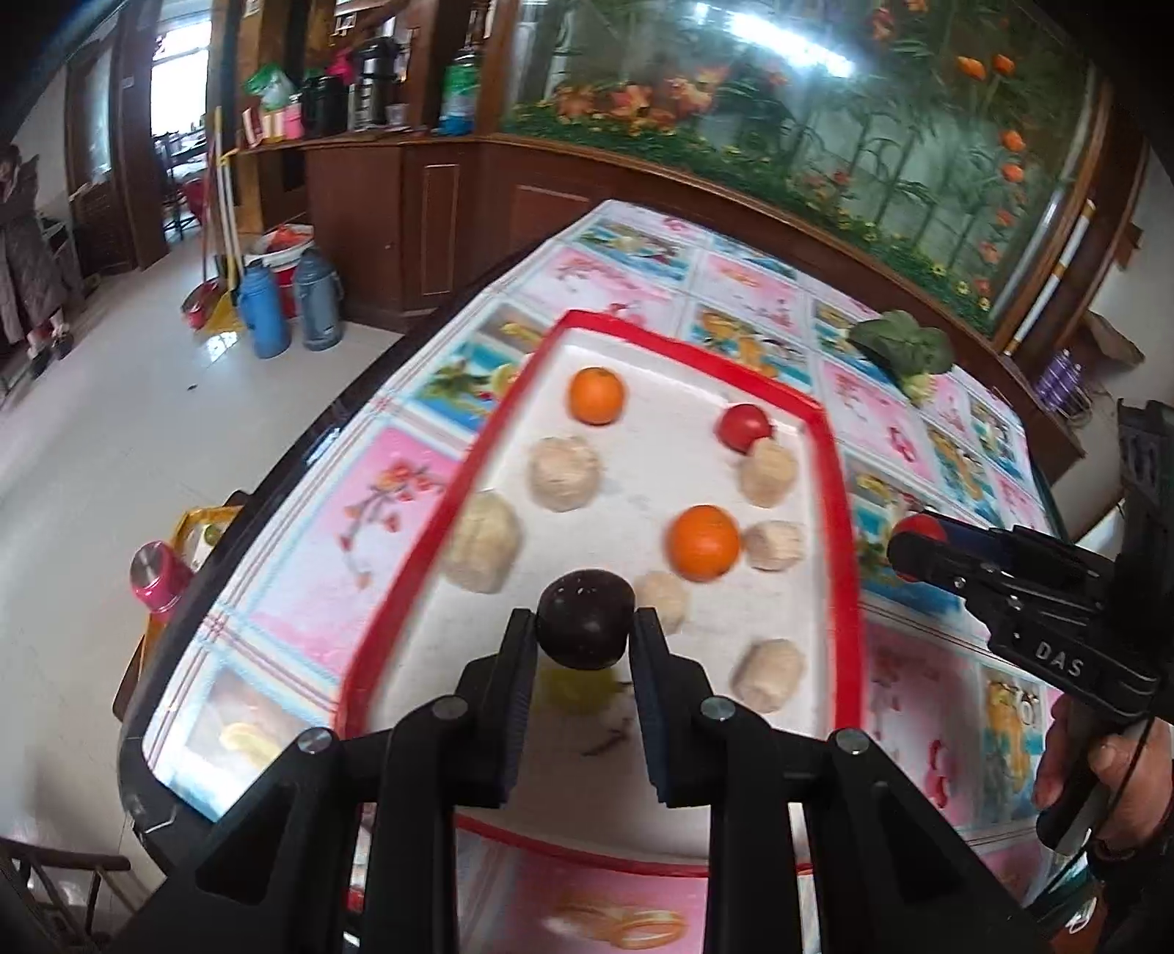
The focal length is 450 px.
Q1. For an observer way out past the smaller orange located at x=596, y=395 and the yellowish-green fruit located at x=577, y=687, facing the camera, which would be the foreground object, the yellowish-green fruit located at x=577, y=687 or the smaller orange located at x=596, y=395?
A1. The smaller orange

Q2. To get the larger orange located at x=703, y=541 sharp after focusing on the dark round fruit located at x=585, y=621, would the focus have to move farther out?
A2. Yes

